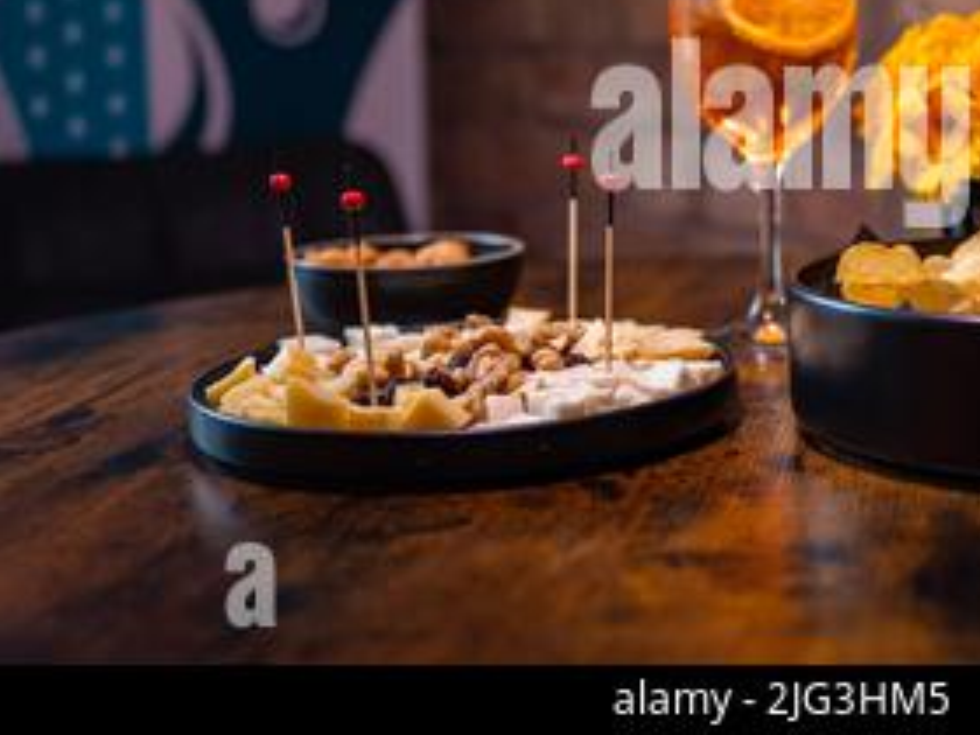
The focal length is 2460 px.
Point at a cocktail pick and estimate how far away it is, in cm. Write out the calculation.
Pixel: (362, 285)
Edges: (351, 187), (376, 404)
Size in pixels = sqrt((376 - 351)^2 + (404 - 187)^2) = 218 px
Physical size: about 8.1 cm
Distance from the camera = focal length * physical size / size in pixels = 2460 * 8.1 / 218 = 91.4 cm
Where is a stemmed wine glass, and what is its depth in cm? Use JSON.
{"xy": [768, 29], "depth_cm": 109.1}
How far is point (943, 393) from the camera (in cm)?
82.8
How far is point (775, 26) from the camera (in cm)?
109.3
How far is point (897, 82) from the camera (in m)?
1.09
